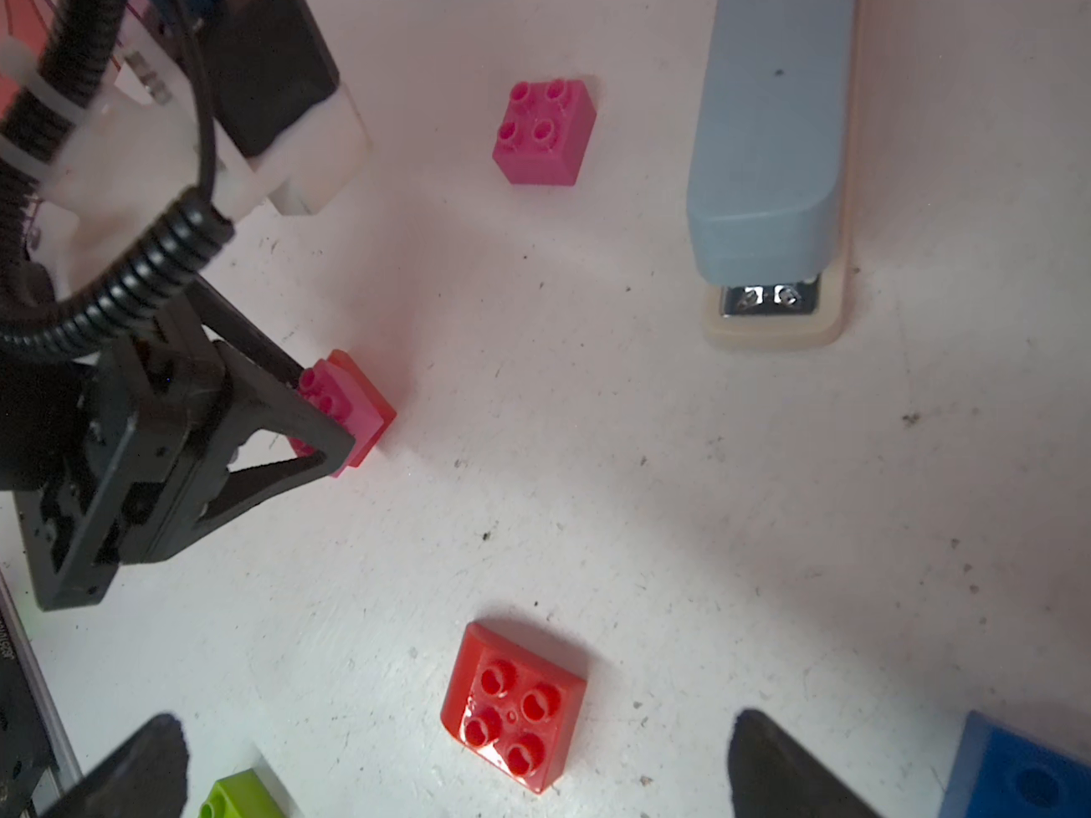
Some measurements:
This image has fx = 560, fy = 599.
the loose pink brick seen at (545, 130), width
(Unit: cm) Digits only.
3.6
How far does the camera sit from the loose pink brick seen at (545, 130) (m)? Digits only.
0.230
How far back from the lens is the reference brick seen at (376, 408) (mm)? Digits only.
245
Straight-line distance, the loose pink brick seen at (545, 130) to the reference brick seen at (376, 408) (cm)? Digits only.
12.8
